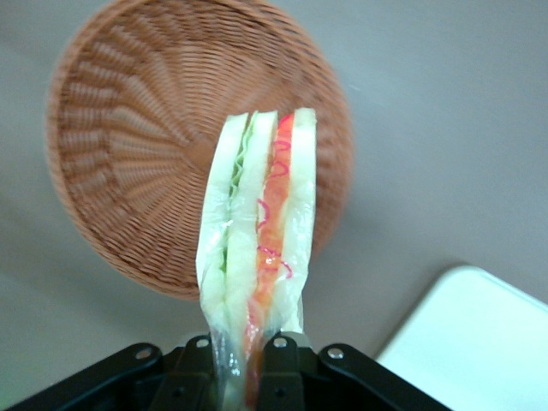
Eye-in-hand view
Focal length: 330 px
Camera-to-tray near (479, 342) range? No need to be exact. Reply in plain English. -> Looks like 38 cm.
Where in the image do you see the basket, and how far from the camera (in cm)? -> (129, 154), 36 cm
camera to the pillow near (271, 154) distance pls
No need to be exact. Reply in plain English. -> There isn't a pillow in this view.
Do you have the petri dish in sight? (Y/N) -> N
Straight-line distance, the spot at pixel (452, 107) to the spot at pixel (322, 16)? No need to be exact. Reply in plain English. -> I get 15 cm.
